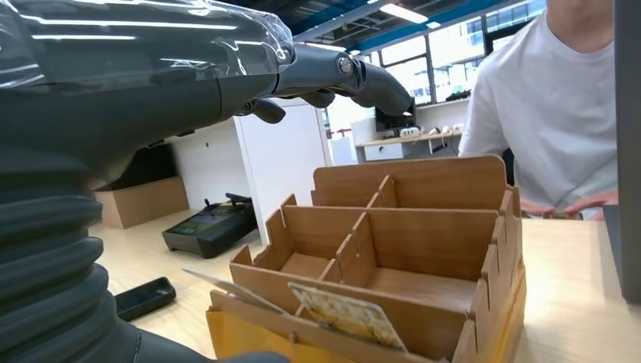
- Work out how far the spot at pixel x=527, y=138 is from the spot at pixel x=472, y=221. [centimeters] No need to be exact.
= 58
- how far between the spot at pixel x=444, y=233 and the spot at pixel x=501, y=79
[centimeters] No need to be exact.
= 58
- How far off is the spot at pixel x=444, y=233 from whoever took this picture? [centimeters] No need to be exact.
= 22
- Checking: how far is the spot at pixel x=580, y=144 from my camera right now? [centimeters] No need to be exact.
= 64
